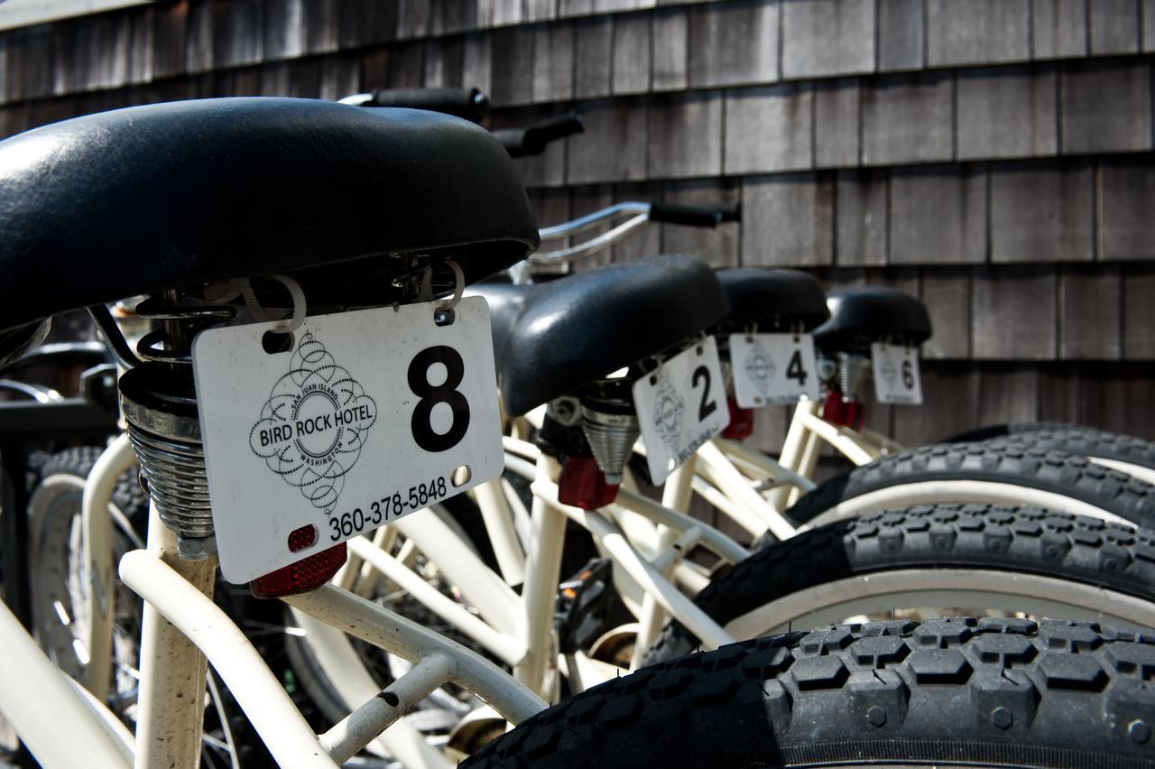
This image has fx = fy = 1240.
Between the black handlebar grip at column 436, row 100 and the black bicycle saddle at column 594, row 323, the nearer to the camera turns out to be the black bicycle saddle.
